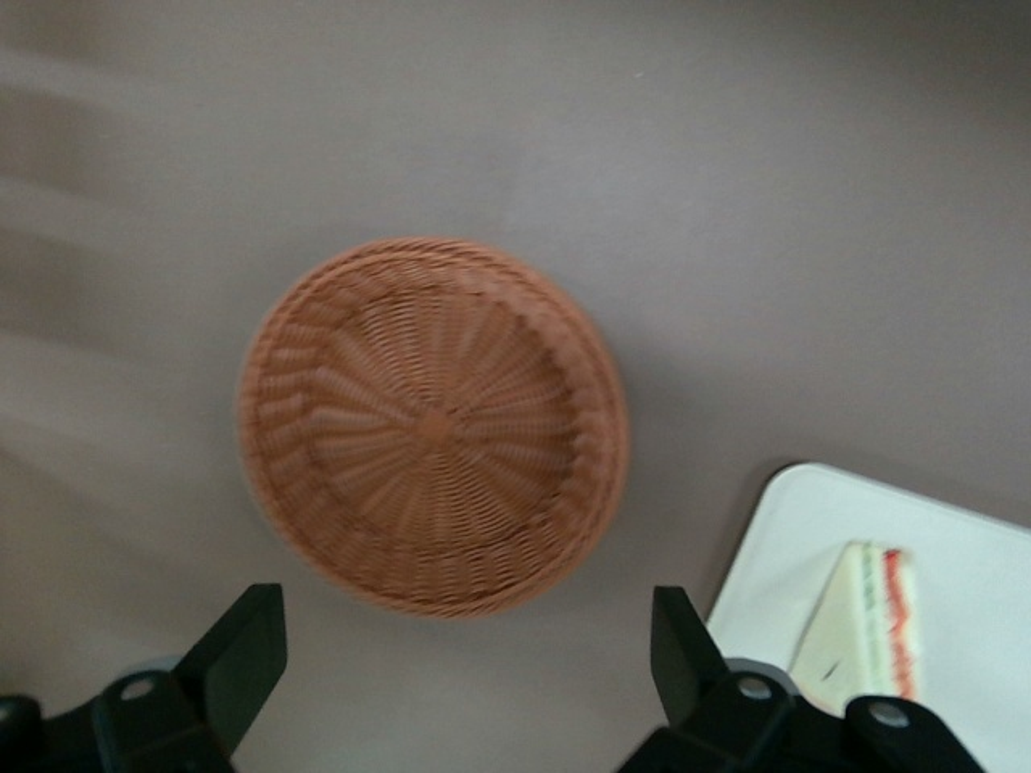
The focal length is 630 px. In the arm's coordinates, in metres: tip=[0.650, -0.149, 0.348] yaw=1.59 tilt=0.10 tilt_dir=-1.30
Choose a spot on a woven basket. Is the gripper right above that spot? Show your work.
Woven basket: at (435, 414)
Where the gripper would land: (542, 381)
Error right in the picture: about -0.086 m
Error up in the picture: about -0.028 m
Picture right, in the arm's axes = (cos(yaw), sin(yaw)) = (cos(1.59), sin(1.59)) = (-0.019, 1.000)
Picture up, in the arm's axes = (-sin(yaw), cos(yaw)) = (-1.000, -0.019)
Move = error right * picture right + error up * picture up = -0.086 * (-0.019, 1.000) + (-0.028) * (-1.000, -0.019) = (0.030, -0.085) m
Target = tip + move = (0.650, -0.149) + (0.030, -0.085) = (0.680, -0.234) m
Length of the move = sqrt(0.030^2 + (-0.085)^2) = 0.090 m
Lined up (within 0.02 m)? 0.090 >= 0.02, so no
